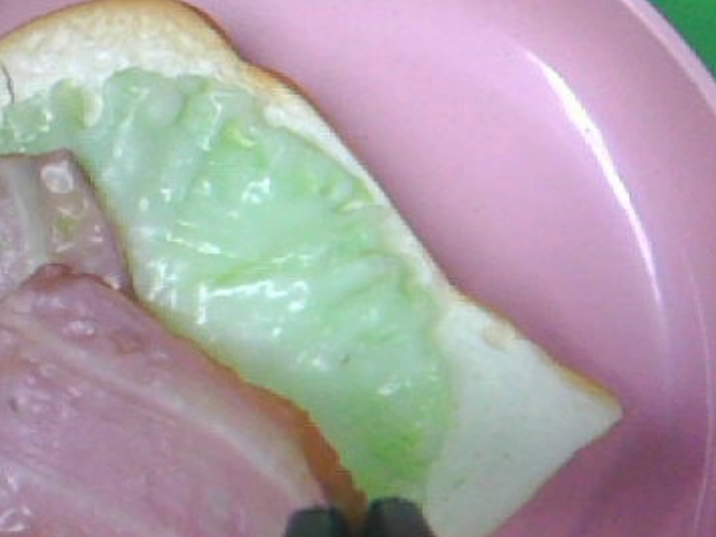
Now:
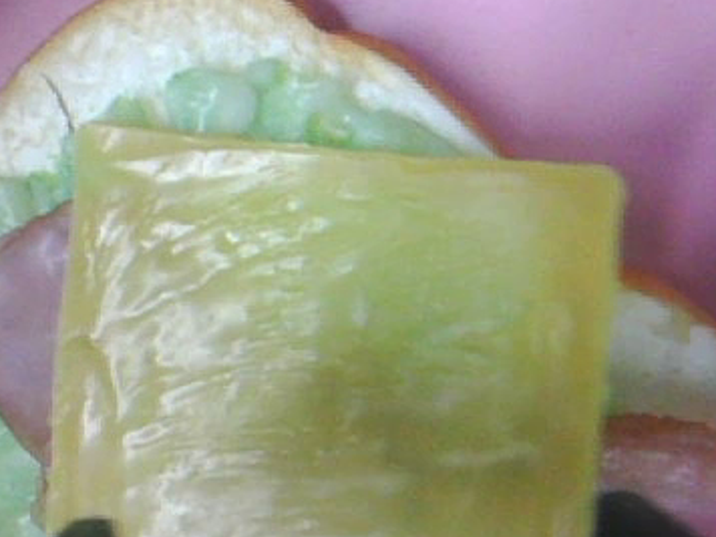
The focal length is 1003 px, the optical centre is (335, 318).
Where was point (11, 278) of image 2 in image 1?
out of view
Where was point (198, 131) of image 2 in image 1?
[127, 119]
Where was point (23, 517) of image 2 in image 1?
out of view
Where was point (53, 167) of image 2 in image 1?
out of view
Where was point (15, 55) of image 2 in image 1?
out of view
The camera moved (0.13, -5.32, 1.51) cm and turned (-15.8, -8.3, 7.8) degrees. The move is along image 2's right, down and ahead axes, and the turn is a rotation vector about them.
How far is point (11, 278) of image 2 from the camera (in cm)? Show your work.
Same point in image 1: out of view, so can't triangulate
Estimated depth ≈ 16.4 cm
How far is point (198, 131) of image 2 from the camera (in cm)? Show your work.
Same point in image 1: (127, 119)
Lens distortion: small
With the camera's turn undone = (127, 119) rotated by (15.8, 8.3, -7.8) degrees = (217, -161)
Parallax in y = -161 − 131 = -292 px
Pixels from centre = -161 − 318 = -479 px
Depth = (focal length × move down − pixels from centre × move ahead) ÷ parallax = (1003 × (-5.32) − (-479) × 1.51) ÷ (-292) = (-5335.96 − (-723.29)) ÷ (-292) = -4612.67 ÷ (-292) = 15.8 cm
